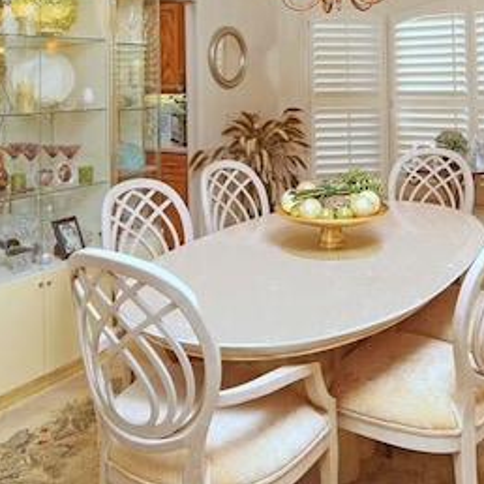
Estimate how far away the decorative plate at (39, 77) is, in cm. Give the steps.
Endpoints: (9, 78), (76, 78)
True size ≈ 34.3 cm
Size in pixels = 76 − 9 = 67 px
Focal length ≈ 700 px
Depth = focal length × true size ÷ size in pixels = 700 × 34.3 ÷ 67 = 358.4 cm
